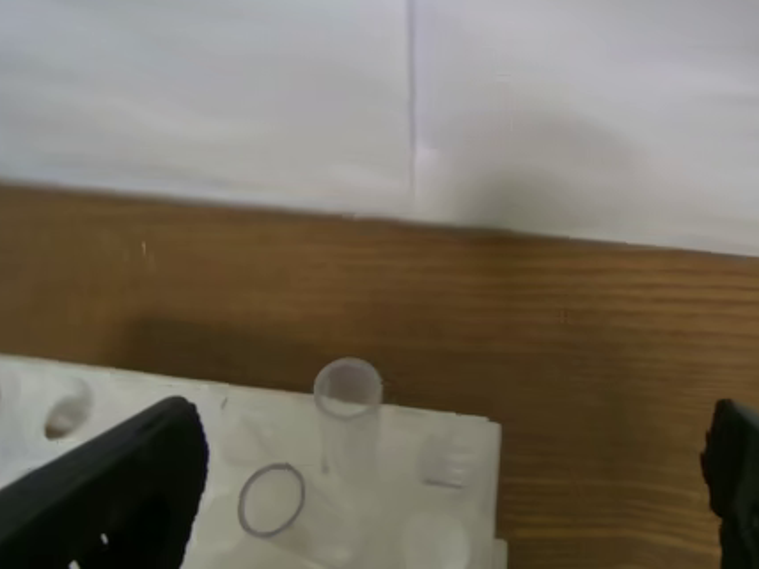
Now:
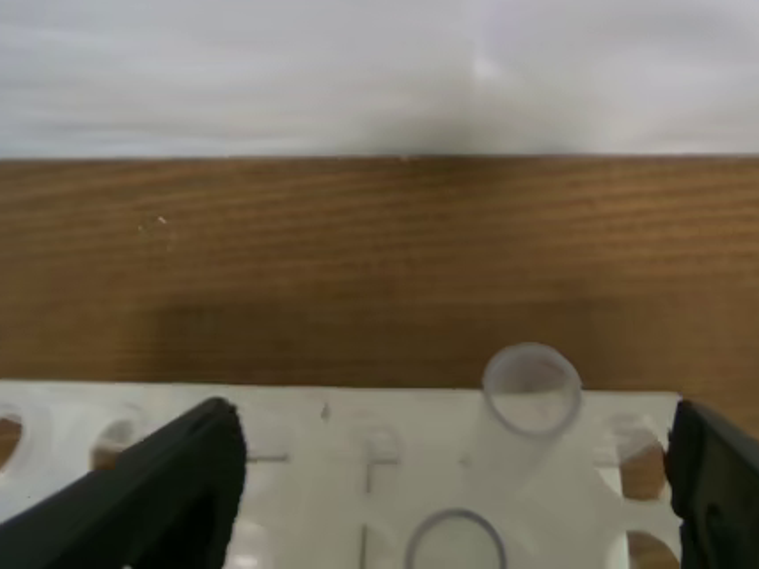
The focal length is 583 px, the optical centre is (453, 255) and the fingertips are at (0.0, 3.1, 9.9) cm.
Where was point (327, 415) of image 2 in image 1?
[224, 406]
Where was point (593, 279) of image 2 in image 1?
[500, 337]
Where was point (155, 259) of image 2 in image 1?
[134, 279]
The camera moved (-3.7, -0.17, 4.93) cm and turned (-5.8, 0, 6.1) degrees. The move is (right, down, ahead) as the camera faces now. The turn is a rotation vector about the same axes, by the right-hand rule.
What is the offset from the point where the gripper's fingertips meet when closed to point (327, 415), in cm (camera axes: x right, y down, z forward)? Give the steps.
Match in image 1: (224, 406)
Lens distortion: small
Corrected for the turn = (224, 406) rotated by (5.8, 0, -6.1) degrees = (243, 367)
Parallax in x = 243 − 327 = -84 px
Pixels from centre = 243 − 453 = -210 px
Depth = (focal length × move right − pixels from centre × move ahead) / parallax = (583 × (-3.7) − (-210) × 4.93) / (-84) = (-2157.1 − (-1035.3)) / (-84) = -1121.8 / (-84) = 13.4 cm
Right of the camera = (x − centre x) × depth / focal length = (327 − 453) × 13.4 / 583 = -2.9 cm
Down from the camera = (y − centre y) × depth / focal length = (415 − 255) × 13.4 / 583 = 3.7 cm
Offset = (right, down, depth) − fingertips = (-2.9, 3.7, 13.4) − (0.0, 3.1, 9.9) = (-2.9, 0.6, 3.5) cm
Between the fingers? no
